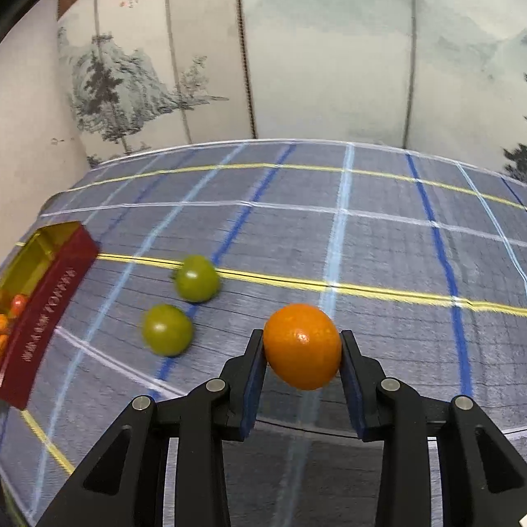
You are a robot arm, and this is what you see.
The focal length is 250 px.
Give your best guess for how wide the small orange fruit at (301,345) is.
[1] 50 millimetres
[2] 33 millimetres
2
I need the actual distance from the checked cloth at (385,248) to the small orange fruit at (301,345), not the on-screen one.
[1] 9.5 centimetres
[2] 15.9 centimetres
2
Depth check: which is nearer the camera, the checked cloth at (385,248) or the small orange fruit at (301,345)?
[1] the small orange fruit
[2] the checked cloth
1
